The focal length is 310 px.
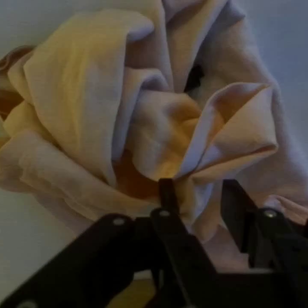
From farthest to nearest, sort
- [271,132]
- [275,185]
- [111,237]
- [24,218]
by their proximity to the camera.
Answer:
[24,218] → [275,185] → [271,132] → [111,237]

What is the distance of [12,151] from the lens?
191 mm

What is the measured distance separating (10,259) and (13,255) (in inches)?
0.55

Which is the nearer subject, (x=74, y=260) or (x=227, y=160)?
(x=74, y=260)

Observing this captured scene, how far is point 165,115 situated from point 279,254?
104 millimetres

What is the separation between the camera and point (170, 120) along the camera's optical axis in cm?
18.1

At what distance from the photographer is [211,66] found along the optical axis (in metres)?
0.212

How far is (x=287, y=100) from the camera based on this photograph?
0.218 meters

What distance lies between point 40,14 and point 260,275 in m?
0.237

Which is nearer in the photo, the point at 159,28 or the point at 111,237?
the point at 111,237

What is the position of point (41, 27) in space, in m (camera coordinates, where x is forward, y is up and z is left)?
(0.244, 0.100, 0.089)

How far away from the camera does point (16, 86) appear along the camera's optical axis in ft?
0.682

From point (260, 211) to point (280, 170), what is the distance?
11.8 cm

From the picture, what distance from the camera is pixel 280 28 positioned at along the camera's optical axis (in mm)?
198

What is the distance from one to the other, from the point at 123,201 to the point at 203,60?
0.357ft

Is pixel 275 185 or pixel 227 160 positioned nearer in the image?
pixel 227 160

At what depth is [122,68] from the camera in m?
0.169

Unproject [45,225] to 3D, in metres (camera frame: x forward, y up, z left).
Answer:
(0.367, -0.085, 0.129)

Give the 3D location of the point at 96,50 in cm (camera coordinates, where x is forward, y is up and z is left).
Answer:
(16.9, 5.6, 3.1)

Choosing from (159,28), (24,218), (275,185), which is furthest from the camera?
(24,218)

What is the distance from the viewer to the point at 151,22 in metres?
0.182

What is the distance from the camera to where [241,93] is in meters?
0.178

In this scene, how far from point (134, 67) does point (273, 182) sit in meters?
0.134
